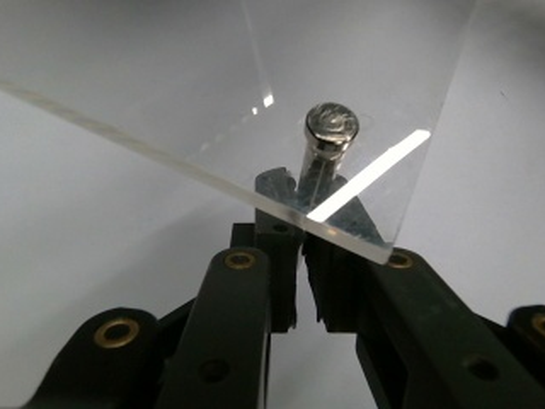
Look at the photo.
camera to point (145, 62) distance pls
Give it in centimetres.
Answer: About 14.8 centimetres from the camera.
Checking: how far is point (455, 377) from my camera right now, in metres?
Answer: The depth is 0.048 metres.
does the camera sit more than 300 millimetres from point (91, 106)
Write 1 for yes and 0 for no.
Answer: 0
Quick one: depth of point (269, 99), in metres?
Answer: Close to 0.149 metres.
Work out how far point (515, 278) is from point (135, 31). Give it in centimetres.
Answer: Estimated: 19.3 centimetres.
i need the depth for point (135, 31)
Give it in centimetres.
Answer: Looks like 15.5 centimetres.
